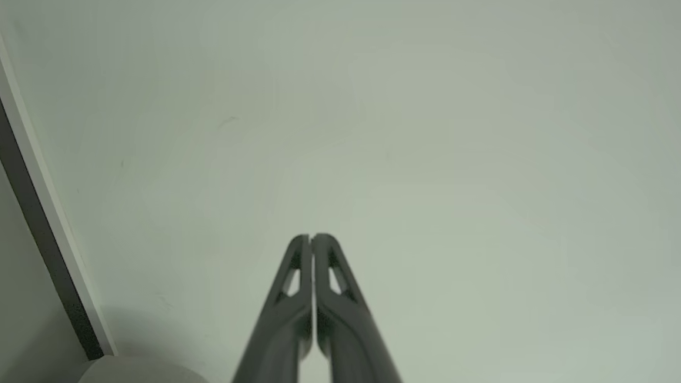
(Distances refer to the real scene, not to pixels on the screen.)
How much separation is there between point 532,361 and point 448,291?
291 millimetres

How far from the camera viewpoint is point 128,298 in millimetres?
690

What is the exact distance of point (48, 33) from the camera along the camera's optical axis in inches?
18.42

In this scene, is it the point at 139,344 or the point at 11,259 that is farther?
the point at 139,344

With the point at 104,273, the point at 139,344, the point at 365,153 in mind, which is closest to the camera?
the point at 365,153

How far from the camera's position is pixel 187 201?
596 mm

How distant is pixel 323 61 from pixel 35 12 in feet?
1.26

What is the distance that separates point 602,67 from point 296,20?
414mm

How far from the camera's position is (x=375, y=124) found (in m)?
0.56

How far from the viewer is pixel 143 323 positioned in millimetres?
722

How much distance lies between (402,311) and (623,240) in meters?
0.40

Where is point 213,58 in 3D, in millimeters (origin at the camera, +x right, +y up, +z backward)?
(-171, 179, -500)

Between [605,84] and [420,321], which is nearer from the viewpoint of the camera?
[605,84]

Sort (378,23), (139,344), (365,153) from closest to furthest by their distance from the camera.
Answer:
(378,23)
(365,153)
(139,344)

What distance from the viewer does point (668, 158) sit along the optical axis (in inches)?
23.72

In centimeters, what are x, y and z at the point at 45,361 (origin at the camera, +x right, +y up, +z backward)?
(-55.4, -32.0, -62.2)

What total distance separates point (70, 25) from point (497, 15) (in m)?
0.55

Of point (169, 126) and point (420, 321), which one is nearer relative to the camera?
point (169, 126)

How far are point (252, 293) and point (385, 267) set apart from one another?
255mm

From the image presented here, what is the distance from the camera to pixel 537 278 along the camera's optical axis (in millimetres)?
707

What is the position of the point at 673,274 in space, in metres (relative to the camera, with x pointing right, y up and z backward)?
(0.599, -0.149, -0.703)

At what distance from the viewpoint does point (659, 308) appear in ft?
2.43

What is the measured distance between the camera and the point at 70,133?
0.53 m
